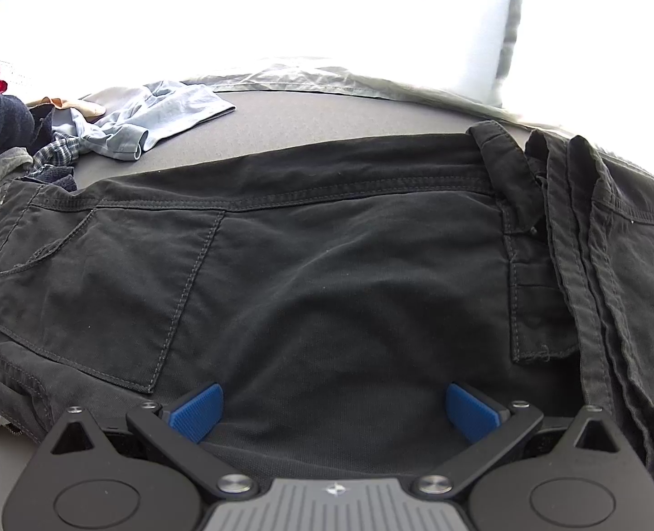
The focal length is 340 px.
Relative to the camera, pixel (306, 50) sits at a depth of 36.5 centimeters.
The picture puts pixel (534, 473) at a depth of 5.1 centimeters.
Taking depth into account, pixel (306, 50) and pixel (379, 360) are 39.0 centimeters apart.
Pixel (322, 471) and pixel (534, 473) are 7.9 centimeters apart.
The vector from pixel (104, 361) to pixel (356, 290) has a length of 13.1 centimeters.
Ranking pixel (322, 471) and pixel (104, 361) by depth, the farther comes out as pixel (104, 361).
